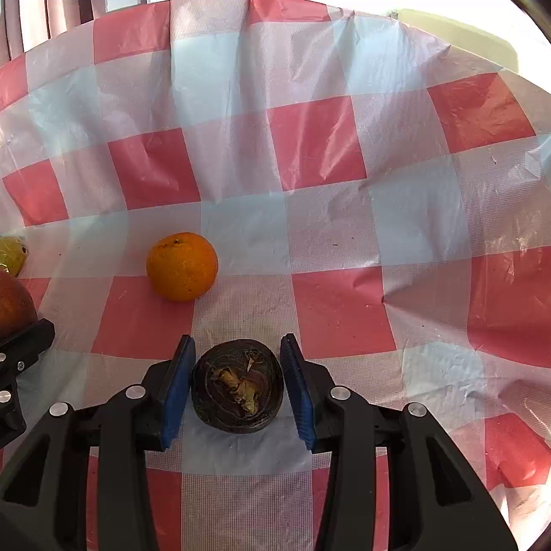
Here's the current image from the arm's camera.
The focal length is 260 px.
**Question:** Before I do anything, I need to know how wide the orange @ [183, 266] is. Measure in centimeters. Format: JSON
**Answer:** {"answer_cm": 3.9}

**Question:** What is the distance between the small dark round fruit @ [238, 387] and the orange @ [183, 266], measured point to point? Measure in centimeters. Format: JSON
**Answer:** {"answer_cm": 6.5}

**Question:** The small dark round fruit @ [238, 387] or the orange @ [183, 266]: which one is nearer the camera? Format: JSON
**Answer:** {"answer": "small dark round fruit"}

